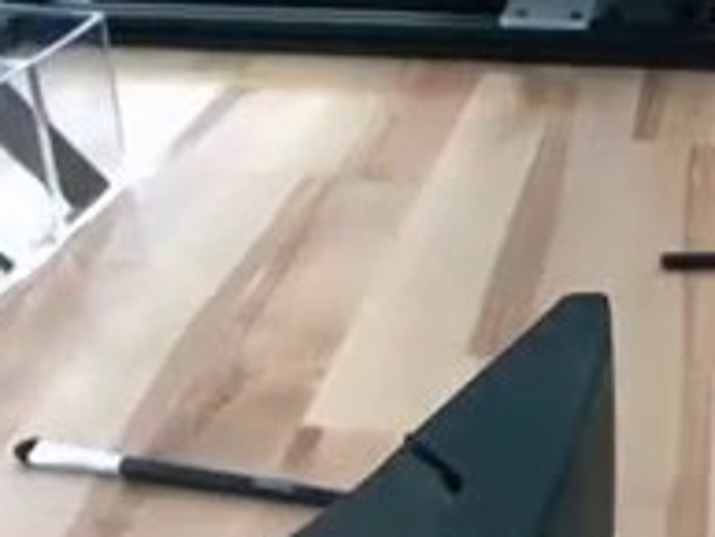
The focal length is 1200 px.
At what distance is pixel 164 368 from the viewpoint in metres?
0.44

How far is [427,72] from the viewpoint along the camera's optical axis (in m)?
0.66

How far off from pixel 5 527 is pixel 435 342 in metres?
0.14

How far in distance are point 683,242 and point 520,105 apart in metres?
0.15

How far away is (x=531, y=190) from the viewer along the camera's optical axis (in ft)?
1.73

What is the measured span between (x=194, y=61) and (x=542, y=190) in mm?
253

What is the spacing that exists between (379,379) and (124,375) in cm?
8.6

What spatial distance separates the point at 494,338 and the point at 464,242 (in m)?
0.07

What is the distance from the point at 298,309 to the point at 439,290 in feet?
0.17

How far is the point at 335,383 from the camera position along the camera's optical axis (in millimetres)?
422

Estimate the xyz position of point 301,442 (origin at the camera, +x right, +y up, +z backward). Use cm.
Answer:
(-1.5, -5.4, -39.6)

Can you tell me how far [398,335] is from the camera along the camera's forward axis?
17.38 inches

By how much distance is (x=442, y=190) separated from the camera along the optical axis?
1.758ft

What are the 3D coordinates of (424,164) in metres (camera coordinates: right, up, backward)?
(0.032, 0.048, -0.560)

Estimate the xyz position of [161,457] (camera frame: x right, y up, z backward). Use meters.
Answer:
(-0.056, -0.057, -0.398)

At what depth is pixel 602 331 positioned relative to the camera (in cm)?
9.6

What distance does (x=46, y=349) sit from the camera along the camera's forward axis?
1.500 feet

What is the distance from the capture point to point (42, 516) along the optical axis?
0.38 metres
